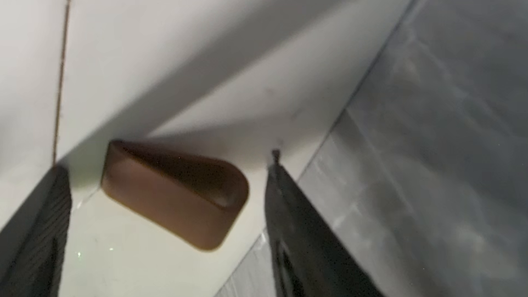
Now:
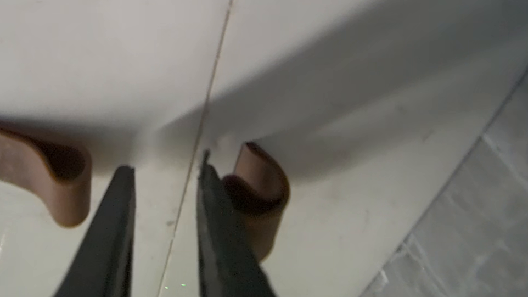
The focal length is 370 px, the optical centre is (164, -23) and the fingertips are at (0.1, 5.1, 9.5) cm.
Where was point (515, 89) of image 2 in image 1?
[374, 63]
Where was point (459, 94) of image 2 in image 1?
[324, 72]
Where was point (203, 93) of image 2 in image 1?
[53, 99]
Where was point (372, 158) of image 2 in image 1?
[245, 139]
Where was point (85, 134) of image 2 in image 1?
out of view
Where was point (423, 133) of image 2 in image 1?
[292, 112]
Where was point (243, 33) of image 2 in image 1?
[91, 30]
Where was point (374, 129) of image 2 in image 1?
[245, 113]
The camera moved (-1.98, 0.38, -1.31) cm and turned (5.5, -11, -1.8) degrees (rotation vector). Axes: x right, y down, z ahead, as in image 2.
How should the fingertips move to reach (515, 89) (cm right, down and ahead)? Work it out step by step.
Same point in image 1: (374, 63)
Lens distortion: small
Without the rotation = (374, 63) rotated by (-5.5, 11, 1.8) degrees = (486, 126)
Parallax in y = 126 - 89 = 37 px
Pixels from centre = 126 - (-23) = 149 px
Depth = (focal length * move down - pixels from centre * move ahead) / parallax = (370 * 0.38 - 149 * (-1.31)) / 37 = (140.6 - (-195.19)) / 37 = 335.79 / 37 = 9.1 cm
Right of the camera ~ 8.7 cm
Down from the camera ~ 2.6 cm
From the fingertips = (right, down, depth) - fingertips = (8.7, 2.6, 9.1) - (0.1, 5.1, 9.5) = (8.6, -2.5, -0.4) cm
Between the fingers? no
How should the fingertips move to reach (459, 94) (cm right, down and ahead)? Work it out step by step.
Same point in image 1: (324, 72)
Lens distortion: small
Without the rotation = (324, 72) rotated by (-5.5, 11, 1.8) degrees = (420, 131)
Parallax in x = 420 - 459 = -39 px
Pixels from centre = 420 - 164 = 256 px
Depth = (focal length * move right - pixels from centre * move ahead) / parallax = (370 * (-1.98) - 256 * (-1.31)) / (-39) = (-732.6 - (-335.36)) / (-39) = -397.24 / (-39) = 10.2 cm
Right of the camera ~ 8.2 cm
Down from the camera ~ 3.0 cm
From the fingertips = (right, down, depth) - fingertips = (8.2, 3.0, 10.2) - (0.1, 5.1, 9.5) = (8.1, -2.1, 0.7) cm
Between the fingers? no
